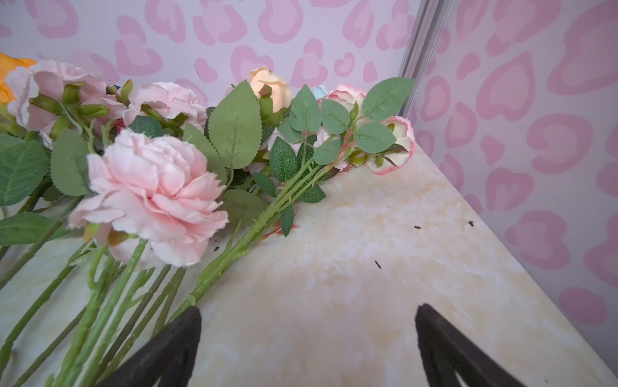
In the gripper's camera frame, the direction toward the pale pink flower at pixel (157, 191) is up.
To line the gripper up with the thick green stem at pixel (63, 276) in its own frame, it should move 0.196 m to the left and 0.046 m down.
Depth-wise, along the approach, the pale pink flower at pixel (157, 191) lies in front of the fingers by 0.032 m.
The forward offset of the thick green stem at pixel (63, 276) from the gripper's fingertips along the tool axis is 0.069 m.
